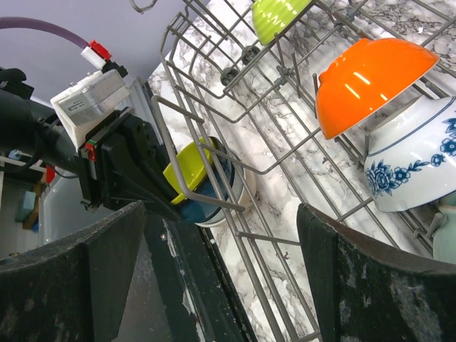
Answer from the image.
> How far off is the yellow-green bowl at (271, 14) from the hand's fingertips?
31.3 cm
> Give the along-axis distance from the fingertip plane to the white bowl at (410, 162).
4.8 cm
> What lateral offset do the fingertips have to make up to be aligned with the white bowl at (410, 162)?
right 13.2 cm
